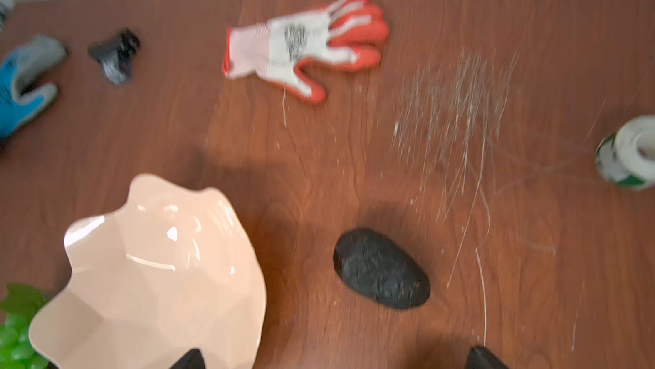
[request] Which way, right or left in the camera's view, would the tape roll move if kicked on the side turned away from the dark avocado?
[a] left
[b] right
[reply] a
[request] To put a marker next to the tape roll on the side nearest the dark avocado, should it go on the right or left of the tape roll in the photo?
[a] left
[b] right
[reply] a
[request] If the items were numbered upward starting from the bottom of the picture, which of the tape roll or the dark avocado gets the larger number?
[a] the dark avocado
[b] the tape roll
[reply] b
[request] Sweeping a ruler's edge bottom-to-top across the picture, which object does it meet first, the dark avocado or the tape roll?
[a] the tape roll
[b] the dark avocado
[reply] b
